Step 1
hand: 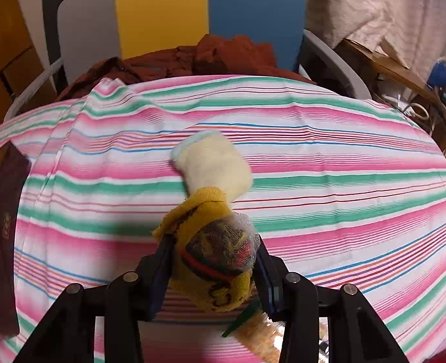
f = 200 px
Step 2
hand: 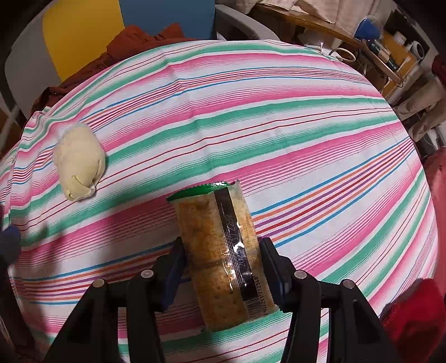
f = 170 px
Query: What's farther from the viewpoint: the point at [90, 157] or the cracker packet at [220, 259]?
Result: The point at [90, 157]
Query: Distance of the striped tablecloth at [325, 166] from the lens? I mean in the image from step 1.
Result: 20.6 centimeters
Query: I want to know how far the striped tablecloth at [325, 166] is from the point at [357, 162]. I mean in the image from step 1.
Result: 5.4 centimeters
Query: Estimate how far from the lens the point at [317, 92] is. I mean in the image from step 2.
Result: 20.3 centimeters
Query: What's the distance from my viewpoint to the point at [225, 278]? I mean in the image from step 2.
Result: 9.9 centimeters
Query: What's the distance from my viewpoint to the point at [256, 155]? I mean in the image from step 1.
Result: 21.2 centimeters
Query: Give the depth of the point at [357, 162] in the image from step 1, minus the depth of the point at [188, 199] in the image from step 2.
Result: 9.9 centimeters
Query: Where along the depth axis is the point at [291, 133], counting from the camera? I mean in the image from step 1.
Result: 23.1 centimeters
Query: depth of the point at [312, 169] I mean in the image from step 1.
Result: 20.4 centimeters
